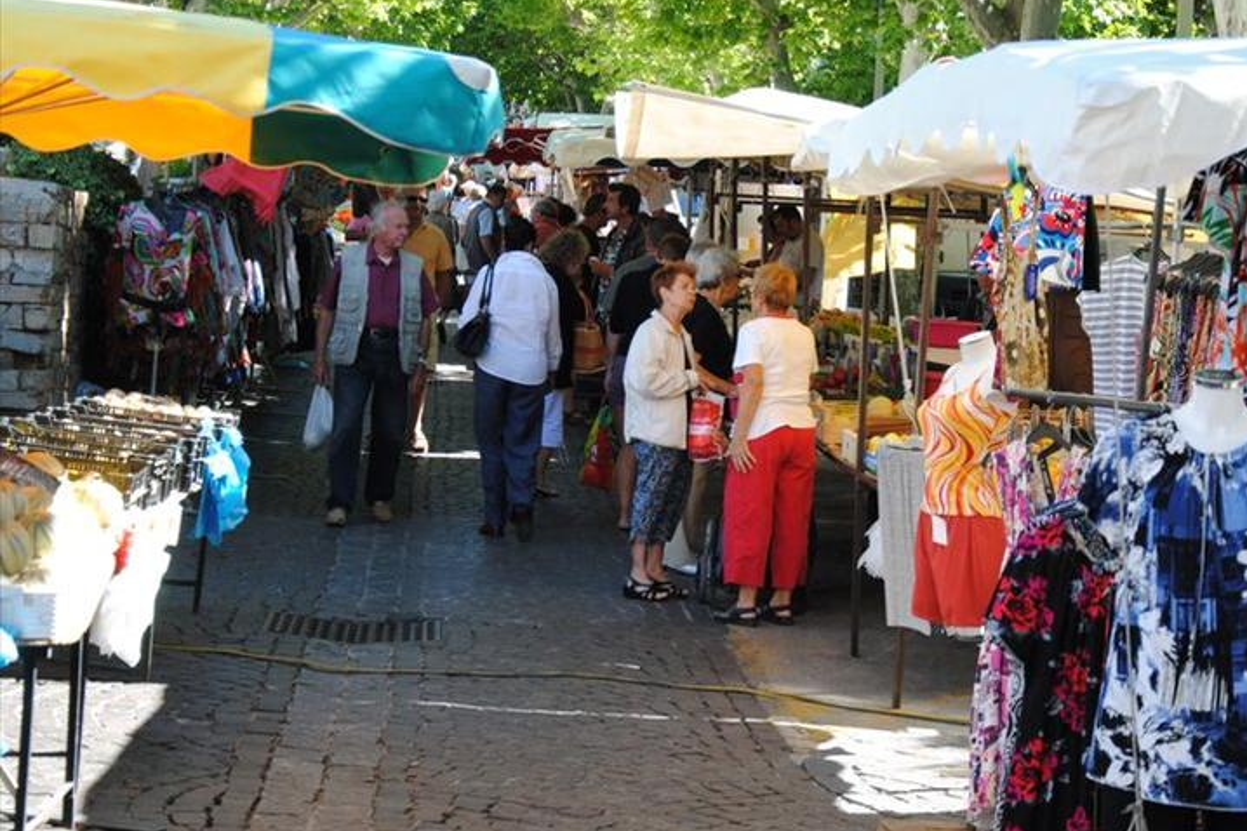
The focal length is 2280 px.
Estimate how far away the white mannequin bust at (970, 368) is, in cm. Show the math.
Edges: (984, 330), (984, 399)
Real span ≈ 26.0 cm
Span in pixels = 399 - 330 = 69 px
Depth = focal length × real span / span in pixels = 2280 × 26.0 / 69 = 859.1 cm
